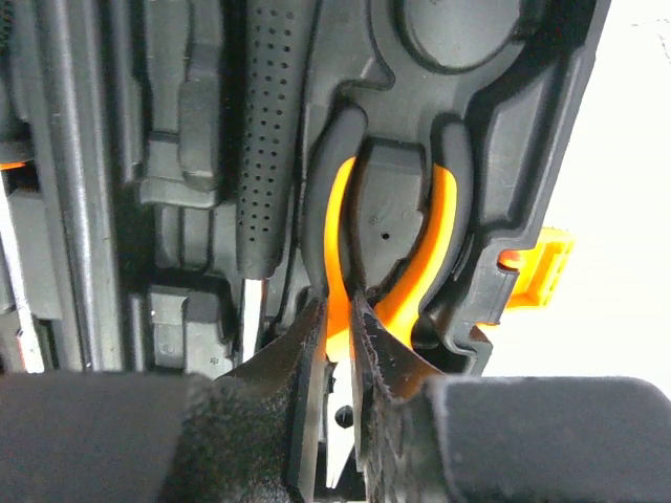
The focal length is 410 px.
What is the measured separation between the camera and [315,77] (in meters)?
0.119

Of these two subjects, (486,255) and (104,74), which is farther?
(486,255)

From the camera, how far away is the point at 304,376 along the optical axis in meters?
0.080

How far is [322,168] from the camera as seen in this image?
12.7cm

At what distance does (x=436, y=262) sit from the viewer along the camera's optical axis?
0.443 feet

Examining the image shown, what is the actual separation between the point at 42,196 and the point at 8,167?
0.011 m

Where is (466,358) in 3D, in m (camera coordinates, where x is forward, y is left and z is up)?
(0.157, -0.049, -0.039)

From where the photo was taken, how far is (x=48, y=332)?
0.519ft

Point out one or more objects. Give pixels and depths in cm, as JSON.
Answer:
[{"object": "orange latch", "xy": [539, 272], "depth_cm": 17.5}, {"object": "orange-handled pliers", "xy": [435, 241], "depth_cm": 13.3}]

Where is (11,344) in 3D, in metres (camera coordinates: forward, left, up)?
(0.161, 0.131, -0.035)

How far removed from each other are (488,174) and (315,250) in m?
0.059

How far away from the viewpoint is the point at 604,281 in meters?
0.185

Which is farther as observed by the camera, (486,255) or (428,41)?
(486,255)

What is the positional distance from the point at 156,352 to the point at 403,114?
4.99 inches

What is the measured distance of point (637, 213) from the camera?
0.558 ft

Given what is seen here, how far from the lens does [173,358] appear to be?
0.160 meters

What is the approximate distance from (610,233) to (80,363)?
221 mm

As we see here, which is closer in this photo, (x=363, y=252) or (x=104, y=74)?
(x=104, y=74)
